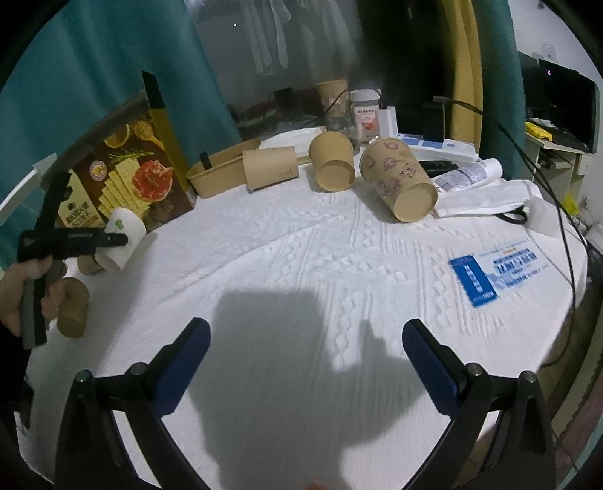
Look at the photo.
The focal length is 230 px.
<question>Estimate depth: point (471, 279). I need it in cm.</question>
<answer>The depth is 17 centimetres.</answer>
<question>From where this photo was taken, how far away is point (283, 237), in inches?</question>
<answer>Estimated at 11 inches.</answer>
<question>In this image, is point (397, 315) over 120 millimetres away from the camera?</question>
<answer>yes</answer>
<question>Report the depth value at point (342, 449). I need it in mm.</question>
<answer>The depth is 106 millimetres.</answer>
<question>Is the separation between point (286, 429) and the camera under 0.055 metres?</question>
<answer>no</answer>
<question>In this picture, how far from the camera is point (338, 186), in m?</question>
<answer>Estimated at 0.32 metres.</answer>
